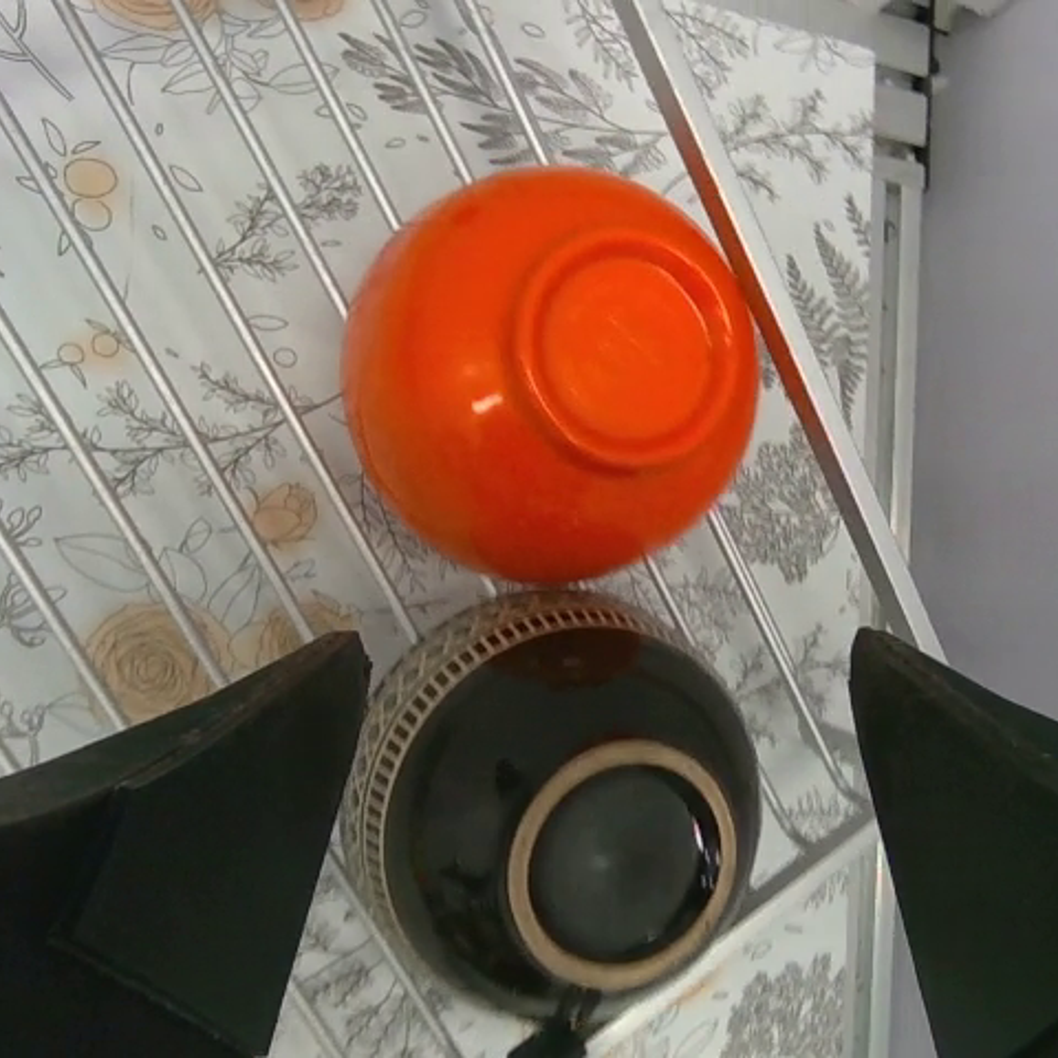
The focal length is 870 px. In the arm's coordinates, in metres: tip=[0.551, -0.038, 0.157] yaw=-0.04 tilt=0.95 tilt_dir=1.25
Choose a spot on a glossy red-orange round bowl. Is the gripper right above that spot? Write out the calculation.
Glossy red-orange round bowl: at (552, 373)
Where the gripper would land: (509, 623)
Gap right in the image ≈ -0.001 m
Gap up in the image ≈ 0.053 m
Image right, in the arm's axes = (cos(yaw), sin(yaw)) = (cos(-0.04), sin(-0.04)) = (0.999, -0.040)
Image up, in the arm's axes = (-sin(yaw), cos(yaw)) = (0.040, 0.999)
Move = gap right * image right + gap up * image up = -0.001 * (0.999, -0.040) + 0.053 * (0.040, 0.999) = (0.001, 0.053) m
Goal = tip + move = (0.551, -0.038) + (0.001, 0.053) = (0.552, 0.015) m
Length of the move = sqrt(0.001^2 + 0.053^2) = 0.053 m
Lined up (within 0.02 m)? 0.053 >= 0.02, so no
